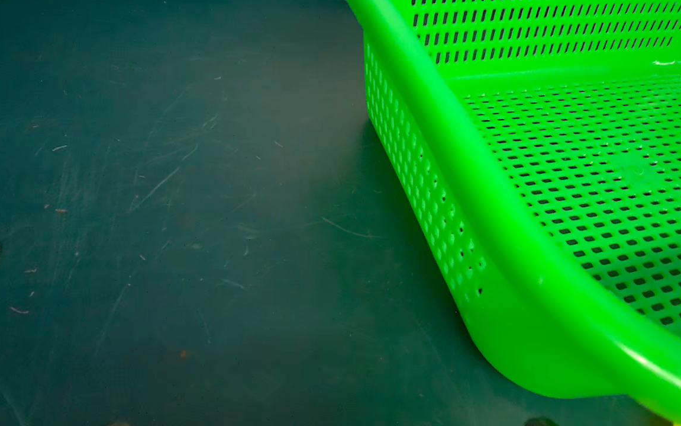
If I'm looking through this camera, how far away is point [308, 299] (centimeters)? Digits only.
18.9
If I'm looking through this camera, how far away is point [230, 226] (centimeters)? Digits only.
20.7
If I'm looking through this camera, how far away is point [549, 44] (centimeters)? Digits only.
29.5
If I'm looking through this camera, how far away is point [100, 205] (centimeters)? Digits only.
20.5
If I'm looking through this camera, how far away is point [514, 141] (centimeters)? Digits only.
26.2
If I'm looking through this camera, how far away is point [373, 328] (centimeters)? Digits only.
18.5
